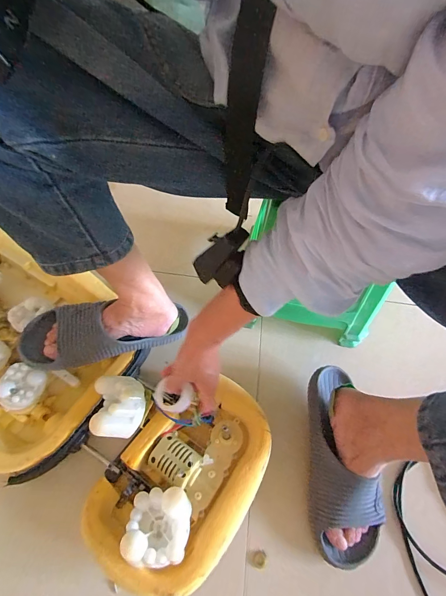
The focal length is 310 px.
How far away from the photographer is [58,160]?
26.9 cm

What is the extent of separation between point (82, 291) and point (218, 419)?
0.38 m

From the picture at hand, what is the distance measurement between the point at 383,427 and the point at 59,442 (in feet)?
1.55

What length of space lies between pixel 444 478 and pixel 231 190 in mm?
361

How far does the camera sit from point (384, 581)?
1.467ft

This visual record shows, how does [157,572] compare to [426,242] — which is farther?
[157,572]

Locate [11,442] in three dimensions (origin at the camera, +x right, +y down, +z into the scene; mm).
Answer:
(-332, 227, 482)

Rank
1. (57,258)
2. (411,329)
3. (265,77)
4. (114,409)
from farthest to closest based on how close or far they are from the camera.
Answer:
1. (411,329)
2. (114,409)
3. (57,258)
4. (265,77)

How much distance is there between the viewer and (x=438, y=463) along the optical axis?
0.964 feet

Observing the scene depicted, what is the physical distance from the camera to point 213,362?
391mm

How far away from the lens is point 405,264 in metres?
0.22

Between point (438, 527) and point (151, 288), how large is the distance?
59.8cm

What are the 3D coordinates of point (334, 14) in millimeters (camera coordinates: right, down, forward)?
(56, -143, 155)

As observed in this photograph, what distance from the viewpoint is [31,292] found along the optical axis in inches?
27.18

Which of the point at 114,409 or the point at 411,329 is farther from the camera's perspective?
the point at 411,329

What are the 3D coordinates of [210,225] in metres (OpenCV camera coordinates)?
(-0.033, -0.193, 0.816)

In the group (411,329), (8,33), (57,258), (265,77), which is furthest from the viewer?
(411,329)

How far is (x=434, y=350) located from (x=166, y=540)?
615 mm

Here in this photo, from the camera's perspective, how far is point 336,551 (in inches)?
17.79

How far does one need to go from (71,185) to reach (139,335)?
0.29 meters

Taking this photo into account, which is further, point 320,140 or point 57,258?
point 57,258

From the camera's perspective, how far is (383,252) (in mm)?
222

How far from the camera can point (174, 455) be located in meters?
0.46
